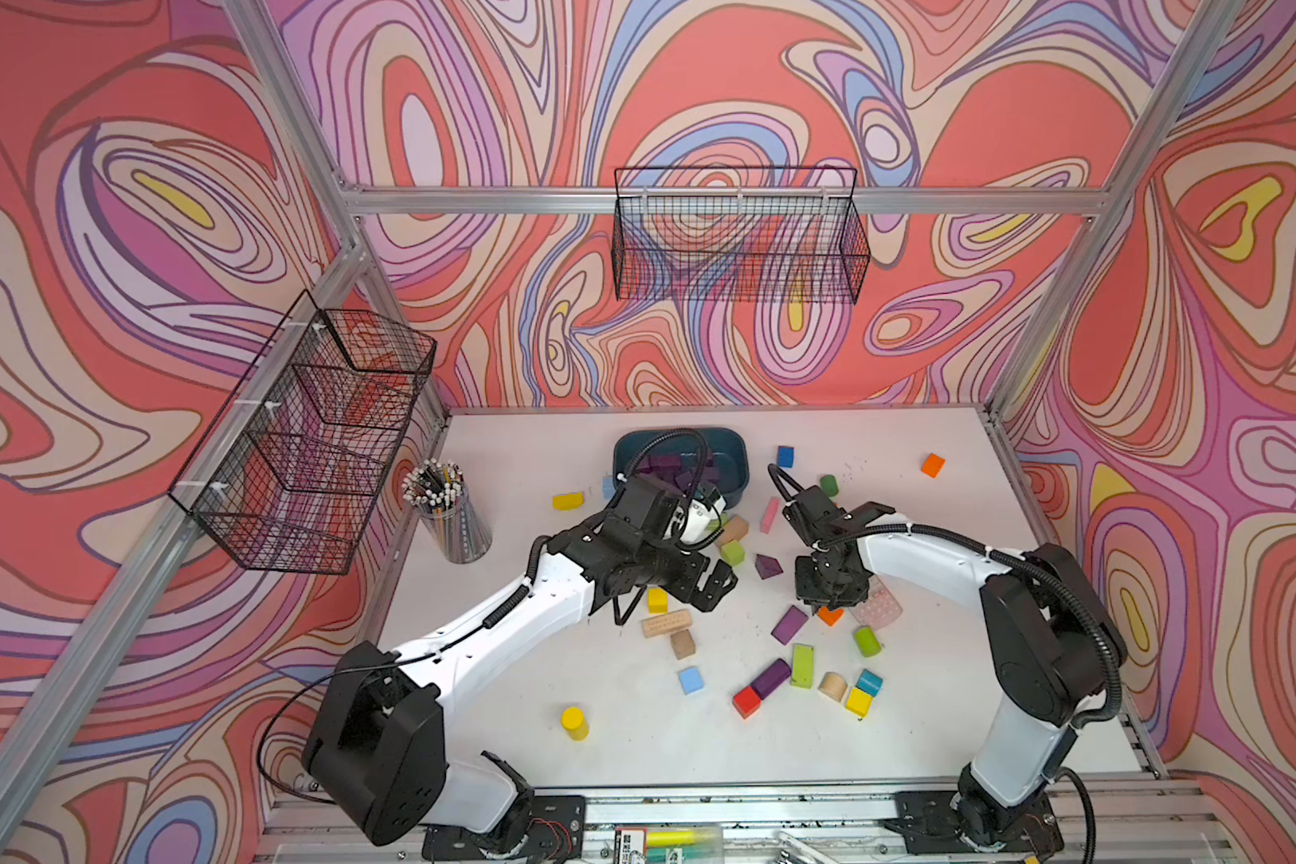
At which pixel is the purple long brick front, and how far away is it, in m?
(778, 670), 0.861 m
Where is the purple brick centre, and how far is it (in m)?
(793, 620), 0.926 m
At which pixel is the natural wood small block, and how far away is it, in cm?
(683, 644), 88.4 cm
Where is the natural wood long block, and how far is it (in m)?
(679, 619), 0.921 m
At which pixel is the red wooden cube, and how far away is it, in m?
(746, 701), 0.841 m
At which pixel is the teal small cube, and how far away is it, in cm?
(871, 683), 84.5 cm
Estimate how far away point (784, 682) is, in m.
0.86
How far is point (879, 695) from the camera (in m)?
0.85
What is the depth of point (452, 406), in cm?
125.6
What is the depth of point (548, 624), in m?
0.53
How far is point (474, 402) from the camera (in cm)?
125.3
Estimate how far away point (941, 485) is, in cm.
111.4
